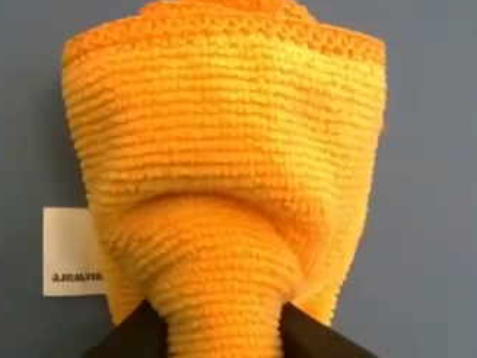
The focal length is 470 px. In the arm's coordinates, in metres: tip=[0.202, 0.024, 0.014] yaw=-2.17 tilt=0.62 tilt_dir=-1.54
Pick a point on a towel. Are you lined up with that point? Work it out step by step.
Towel: pixel (222, 222)
Where the gripper would land if it went straight down: (203, 320)
Gap right in the image ≈ -0.013 m, after correcting for the viewing angle (in raw pixels, the point is right of the landing spot)
Gap up in the image ≈ 0.023 m
Image right, in the arm's axes = (cos(yaw), sin(yaw)) = (cos(-2.17), sin(-2.17)) = (-0.564, -0.826)
Image up, in the arm's axes = (-sin(yaw), cos(yaw)) = (0.826, -0.564)
Move = gap right · image right + gap up · image up = -0.013 · (-0.564, -0.826) + 0.023 · (0.826, -0.564) = (0.026, -0.002) m
New position = tip + move = (0.202, 0.024) + (0.026, -0.002) = (0.228, 0.022) m
Distance to move = √(0.026² + (-0.002)²) = 0.026 m
Lined up (within 0.02 m)? 0.026 ≥ 0.02, so no
